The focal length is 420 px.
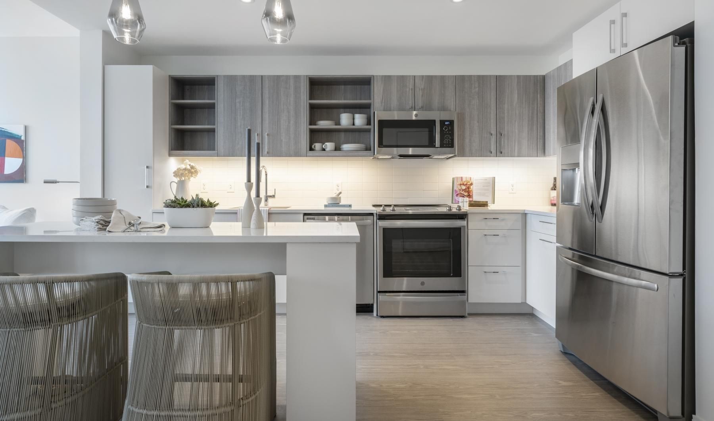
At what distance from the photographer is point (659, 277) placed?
71.7 inches

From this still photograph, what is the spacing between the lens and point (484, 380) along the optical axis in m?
2.34

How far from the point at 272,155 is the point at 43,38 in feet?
8.51

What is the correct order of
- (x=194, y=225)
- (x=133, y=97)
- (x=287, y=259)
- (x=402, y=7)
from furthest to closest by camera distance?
(x=133, y=97) > (x=402, y=7) > (x=194, y=225) > (x=287, y=259)

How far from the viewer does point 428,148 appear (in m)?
3.83

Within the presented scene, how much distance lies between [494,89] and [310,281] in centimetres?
303

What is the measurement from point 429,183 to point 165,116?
2.61m

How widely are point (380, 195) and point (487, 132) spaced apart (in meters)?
1.19

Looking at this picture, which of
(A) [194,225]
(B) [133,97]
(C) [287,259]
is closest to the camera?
(C) [287,259]

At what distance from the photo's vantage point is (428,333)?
3.17 metres

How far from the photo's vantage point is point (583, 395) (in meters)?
2.16

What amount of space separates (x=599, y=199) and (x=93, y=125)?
386 centimetres

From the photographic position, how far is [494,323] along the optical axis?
11.2 feet

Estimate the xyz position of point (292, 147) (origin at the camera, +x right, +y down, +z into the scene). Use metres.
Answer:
(-0.60, -0.60, 3.93)

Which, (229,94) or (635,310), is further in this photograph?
(229,94)

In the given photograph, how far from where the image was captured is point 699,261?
1.75m

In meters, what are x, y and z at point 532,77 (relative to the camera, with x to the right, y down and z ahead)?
(1.64, -1.24, 3.89)

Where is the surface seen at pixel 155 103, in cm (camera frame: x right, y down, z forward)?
(-177, -94, 367)

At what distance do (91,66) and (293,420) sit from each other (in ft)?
11.4

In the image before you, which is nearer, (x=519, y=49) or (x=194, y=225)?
(x=194, y=225)

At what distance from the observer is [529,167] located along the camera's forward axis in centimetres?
421

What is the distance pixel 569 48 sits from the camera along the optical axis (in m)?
3.89
